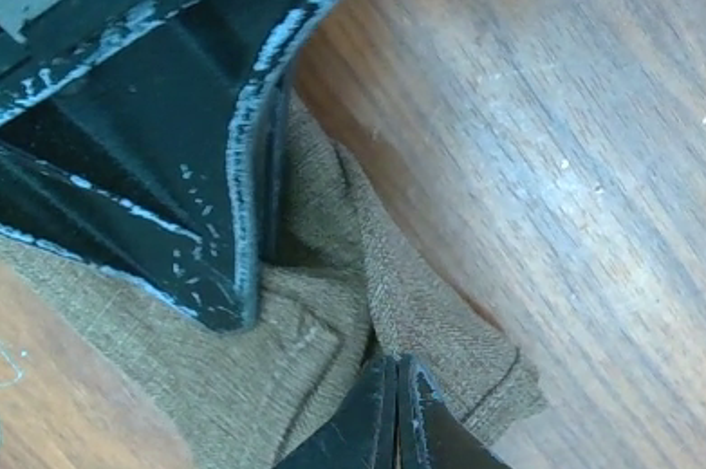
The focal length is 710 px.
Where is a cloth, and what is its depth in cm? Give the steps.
Location: (251, 394)
Opposite edges: (159, 405), (385, 211)
Span in the image = √((385 - 159)² + (405 - 211)²) = 298 px
Physical span ≈ 7.7 cm
Depth = focal length · physical span / span in the image = 710 · 7.7 / 298 = 18.3 cm
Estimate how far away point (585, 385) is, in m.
0.20
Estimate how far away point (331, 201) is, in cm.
17.3
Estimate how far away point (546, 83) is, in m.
0.18
